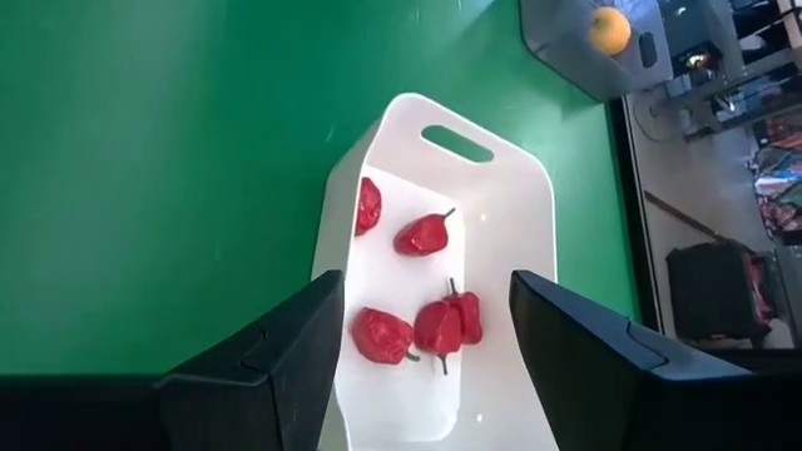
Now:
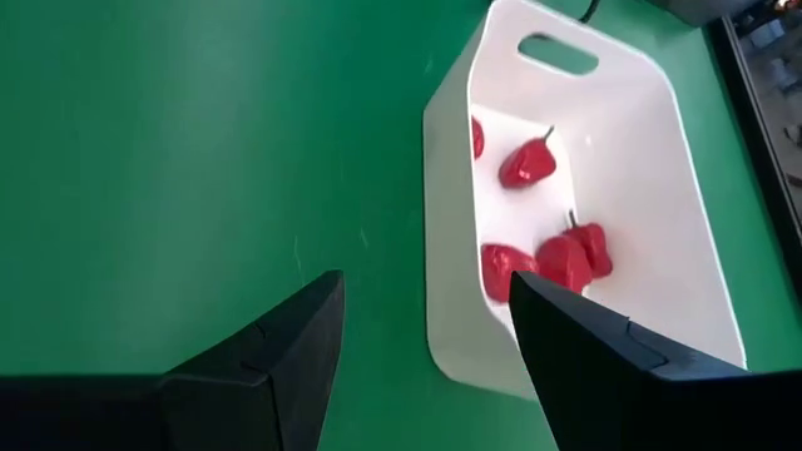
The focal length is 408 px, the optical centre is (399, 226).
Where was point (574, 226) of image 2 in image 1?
[454, 294]
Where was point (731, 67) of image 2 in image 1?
[624, 144]
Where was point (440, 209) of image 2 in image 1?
hidden
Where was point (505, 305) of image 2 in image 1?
[377, 374]
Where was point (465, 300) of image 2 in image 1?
hidden
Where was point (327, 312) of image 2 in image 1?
on the gripper
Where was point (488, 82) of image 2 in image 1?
[393, 154]
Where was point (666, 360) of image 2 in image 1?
on the gripper
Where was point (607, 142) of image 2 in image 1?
[495, 221]
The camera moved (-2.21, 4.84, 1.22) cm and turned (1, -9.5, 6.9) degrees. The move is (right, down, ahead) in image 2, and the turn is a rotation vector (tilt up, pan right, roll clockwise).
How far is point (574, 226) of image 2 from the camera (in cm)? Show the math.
In image 1: (454, 294)
Lens distortion: small
Without the rotation = (454, 294) rotated by (-1, 9.5, -6.9) degrees = (534, 293)
Shift in y = 293 - 226 = 67 px
Pixels from centre = 293 - 226 = 67 px
Depth = (focal length * move down - pixels from centre * move ahead) / shift = (408 * 4.84 - 67 * 1.22) / 67 = (1974.72 - 81.74) / 67 = 1892.98 / 67 = 28.3 cm
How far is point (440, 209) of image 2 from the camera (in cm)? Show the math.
In image 1: hidden, so can't triangulate
Estimated depth ≈ 22.4 cm
